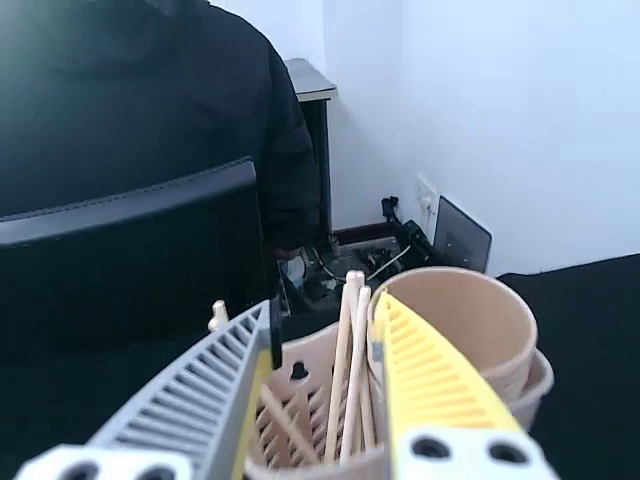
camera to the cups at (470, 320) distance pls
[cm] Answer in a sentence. From where the picture was taken, the cups at (470, 320) is about 24.9 centimeters away.
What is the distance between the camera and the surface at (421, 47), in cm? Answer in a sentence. The surface at (421, 47) is at a depth of 134.4 centimeters.
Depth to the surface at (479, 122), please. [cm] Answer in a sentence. In this image, the depth of the surface at (479, 122) is roughly 114.6 centimeters.
